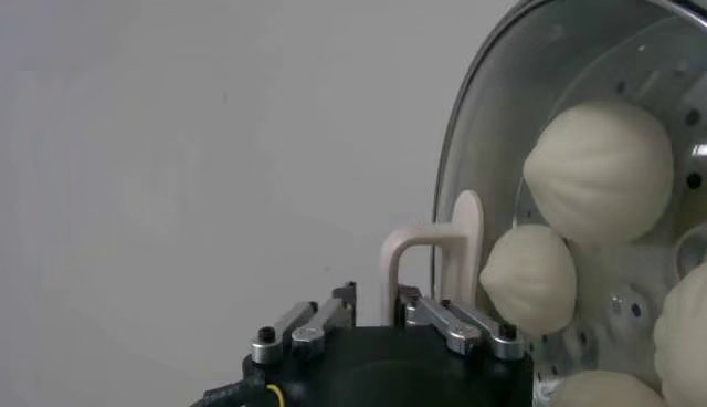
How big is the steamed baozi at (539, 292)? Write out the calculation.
Real size ≈ 7.3 cm
Endpoints: (505, 233), (560, 327)
Size in pixels = √((560 − 505)² + (327 − 233)²) = 109 px
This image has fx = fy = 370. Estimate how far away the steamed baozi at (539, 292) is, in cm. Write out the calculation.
Depth = focal length × real size / size in pixels = 370 × 7.3 / 109 = 24.8 cm
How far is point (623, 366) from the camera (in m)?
0.20
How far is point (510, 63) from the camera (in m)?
0.23
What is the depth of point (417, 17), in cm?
46.3
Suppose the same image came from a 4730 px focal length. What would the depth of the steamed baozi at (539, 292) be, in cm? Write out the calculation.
Depth = focal length × real size / size in pixels = 4730 × 7.3 / 109 = 316.8 cm
